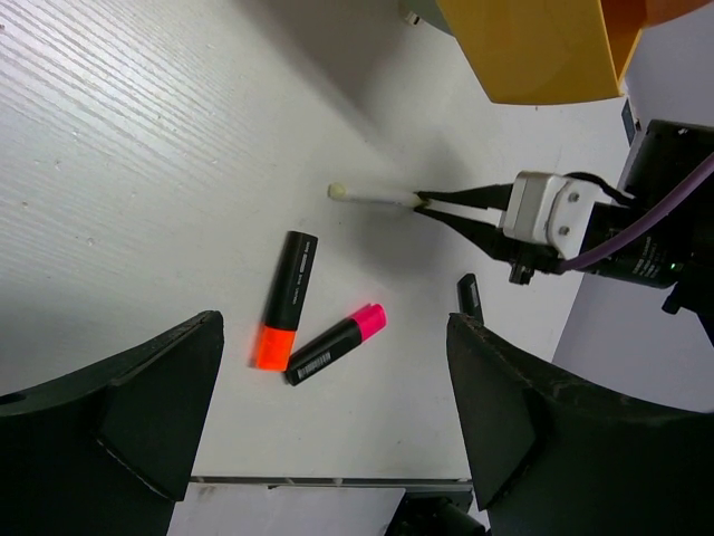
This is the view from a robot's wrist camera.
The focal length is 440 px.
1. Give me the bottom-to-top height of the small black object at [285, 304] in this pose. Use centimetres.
1.6 centimetres
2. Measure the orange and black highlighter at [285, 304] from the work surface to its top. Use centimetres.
1.6 centimetres
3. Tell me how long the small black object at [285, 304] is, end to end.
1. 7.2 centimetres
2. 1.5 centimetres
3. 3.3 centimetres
1
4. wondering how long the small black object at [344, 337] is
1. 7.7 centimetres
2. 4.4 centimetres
1
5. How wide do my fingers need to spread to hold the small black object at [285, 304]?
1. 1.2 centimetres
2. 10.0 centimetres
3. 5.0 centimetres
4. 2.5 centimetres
4
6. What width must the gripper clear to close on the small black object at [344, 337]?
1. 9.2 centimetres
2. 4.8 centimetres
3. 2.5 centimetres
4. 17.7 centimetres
3
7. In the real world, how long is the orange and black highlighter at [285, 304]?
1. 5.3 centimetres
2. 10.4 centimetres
2
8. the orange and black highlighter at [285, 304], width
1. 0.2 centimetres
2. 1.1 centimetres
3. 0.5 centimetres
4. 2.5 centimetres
4
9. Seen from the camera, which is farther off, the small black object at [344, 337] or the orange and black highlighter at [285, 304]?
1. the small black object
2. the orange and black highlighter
1
